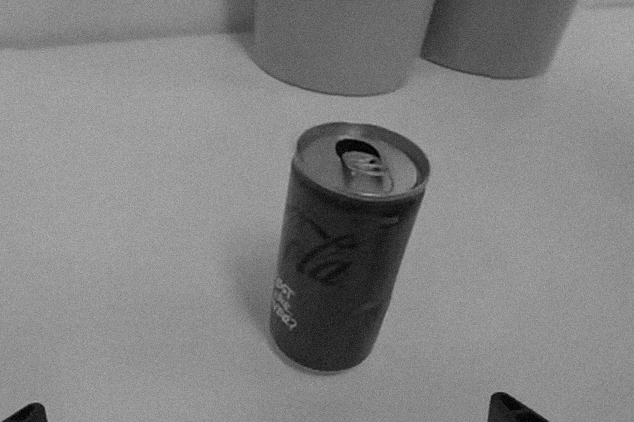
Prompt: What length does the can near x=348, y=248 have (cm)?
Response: The longest side of the can near x=348, y=248 is approximately 11.0 cm.

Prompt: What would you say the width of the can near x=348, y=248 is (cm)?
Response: The width of the can near x=348, y=248 is 5.0 cm.

